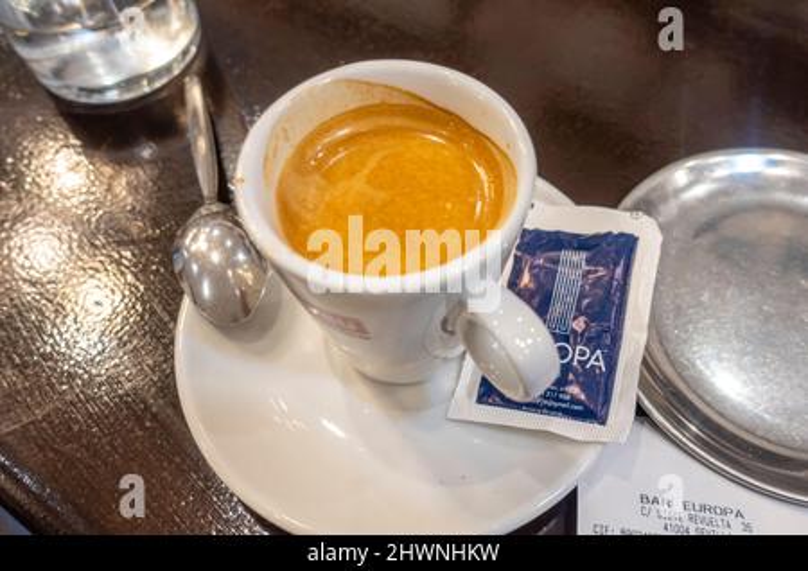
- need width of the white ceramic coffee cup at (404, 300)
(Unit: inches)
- ~2.5 in
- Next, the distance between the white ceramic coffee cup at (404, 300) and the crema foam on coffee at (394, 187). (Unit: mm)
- ~50 mm
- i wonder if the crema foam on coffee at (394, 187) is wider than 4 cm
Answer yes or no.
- yes
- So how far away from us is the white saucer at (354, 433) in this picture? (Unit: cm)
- ~28.5 cm
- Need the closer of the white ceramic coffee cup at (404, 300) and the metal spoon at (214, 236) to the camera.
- the white ceramic coffee cup
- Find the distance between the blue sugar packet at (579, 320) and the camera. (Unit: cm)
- ~29.9 cm
